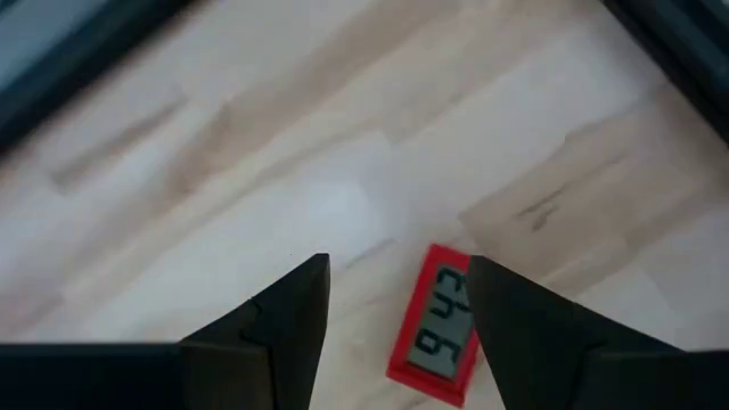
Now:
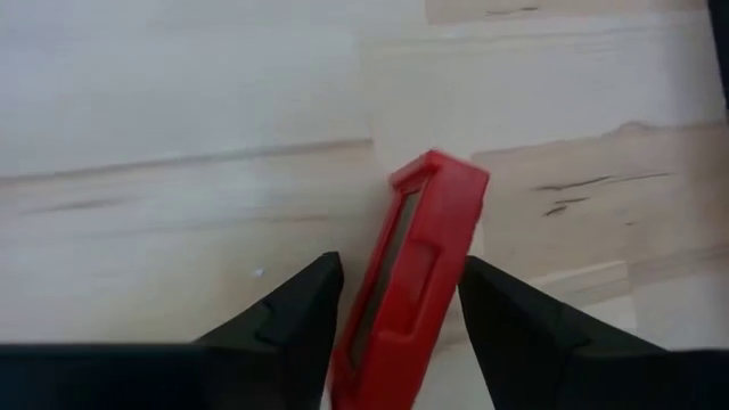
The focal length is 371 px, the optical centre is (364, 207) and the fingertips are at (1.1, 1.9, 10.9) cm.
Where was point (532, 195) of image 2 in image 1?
[516, 222]
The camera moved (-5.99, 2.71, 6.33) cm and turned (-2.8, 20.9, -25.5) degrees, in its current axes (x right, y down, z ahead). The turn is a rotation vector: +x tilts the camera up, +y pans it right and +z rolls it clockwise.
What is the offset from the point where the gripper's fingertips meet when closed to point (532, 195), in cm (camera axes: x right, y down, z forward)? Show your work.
In image 1: (516, 222)
Lens distortion: small
Without the rotation = (516, 222) rotated by (2.8, -20.9, 25.5) degrees = (361, 235)
Parallax in x = 361 - 532 = -171 px
Pixels from centre = 361 - 364 = -3 px
Depth = (focal length * move right - pixels from centre * move ahead) / parallax = (371 * (-5.99) - (-3) * 6.33) / (-171) = (-2222.29 - (-18.99)) / (-171) = -2203.3 / (-171) = 12.9 cm
Right of the camera = (x - centre x) * depth / focal length = (532 - 364) * 12.9 / 371 = 5.8 cm
Down from the camera = (y - centre y) * depth / focal length = (195 - 207) * 12.9 / 371 = -0.4 cm
From the fingertips = (right, down, depth) - fingertips = (5.8, -0.4, 12.9) - (1.1, 1.9, 10.9) = (4.7, -2.3, 2.0) cm
Between the fingers? no
